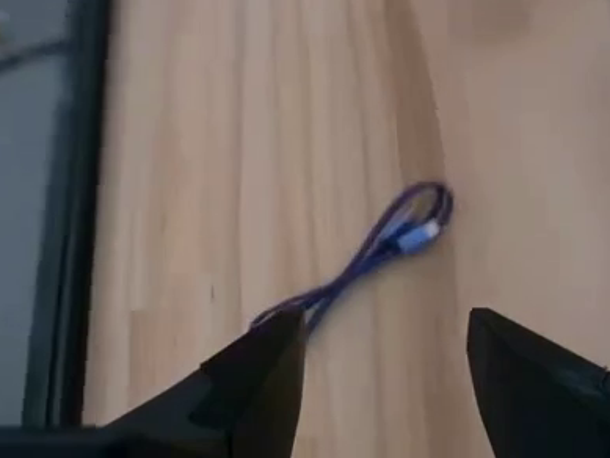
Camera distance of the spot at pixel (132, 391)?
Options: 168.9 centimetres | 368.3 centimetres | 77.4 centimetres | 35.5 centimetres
35.5 centimetres
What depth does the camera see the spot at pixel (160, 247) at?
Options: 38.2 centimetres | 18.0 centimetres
38.2 centimetres
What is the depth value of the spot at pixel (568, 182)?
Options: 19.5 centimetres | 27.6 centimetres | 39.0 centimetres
27.6 centimetres
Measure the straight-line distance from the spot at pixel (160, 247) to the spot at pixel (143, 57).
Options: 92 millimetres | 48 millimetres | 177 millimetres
177 millimetres
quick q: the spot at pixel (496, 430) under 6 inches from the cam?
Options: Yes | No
Yes
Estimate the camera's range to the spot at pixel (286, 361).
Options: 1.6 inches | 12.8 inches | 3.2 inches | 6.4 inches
3.2 inches
